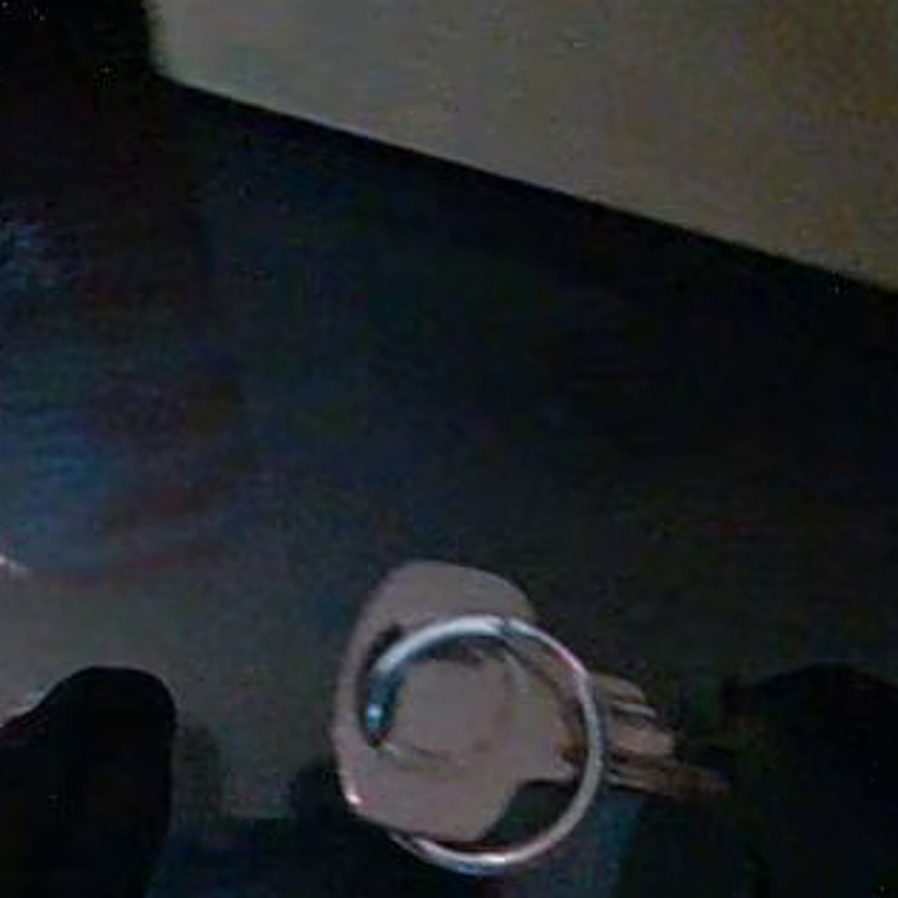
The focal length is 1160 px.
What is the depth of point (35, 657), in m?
0.128
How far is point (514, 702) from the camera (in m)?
0.125
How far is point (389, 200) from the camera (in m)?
0.141
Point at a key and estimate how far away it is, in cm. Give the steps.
Position in the image: (466, 705)
Opposite edges: (414, 852), (576, 656)
Size in the image = √((576 - 414)² + (852 - 656)²) = 254 px
Real size ≈ 2.7 cm
Depth = focal length × real size / size in the image = 1160 × 2.7 / 254 = 12.3 cm
